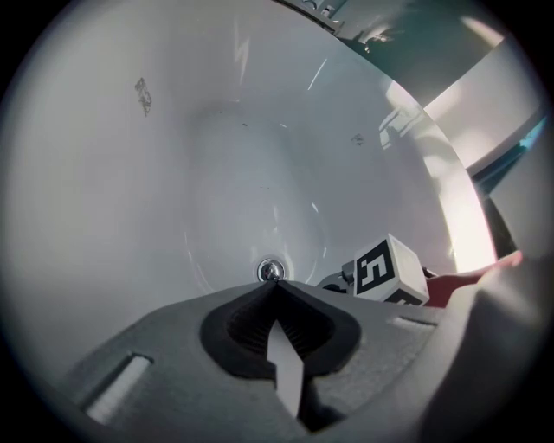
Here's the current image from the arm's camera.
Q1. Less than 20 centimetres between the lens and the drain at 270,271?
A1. No

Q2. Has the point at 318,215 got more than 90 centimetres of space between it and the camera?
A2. No

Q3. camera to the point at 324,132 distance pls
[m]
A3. The estimated depth of the point at 324,132 from the camera is 0.405 metres.

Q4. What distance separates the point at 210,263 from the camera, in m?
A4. Relative to the camera, the point at 210,263 sits at a depth of 0.254 metres.

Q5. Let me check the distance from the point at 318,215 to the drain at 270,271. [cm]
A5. The direct distance between the point at 318,215 and the drain at 270,271 works out to 21.9 centimetres.

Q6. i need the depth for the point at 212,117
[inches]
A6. The camera sees the point at 212,117 at a depth of 15.7 inches.

